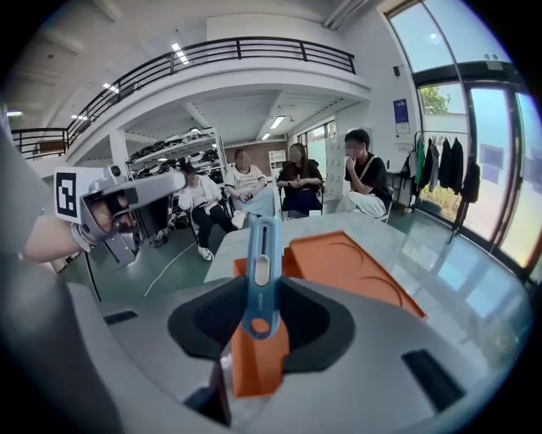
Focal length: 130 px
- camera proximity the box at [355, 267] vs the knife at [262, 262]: knife
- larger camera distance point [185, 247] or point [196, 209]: point [185, 247]
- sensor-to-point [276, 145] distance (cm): 529
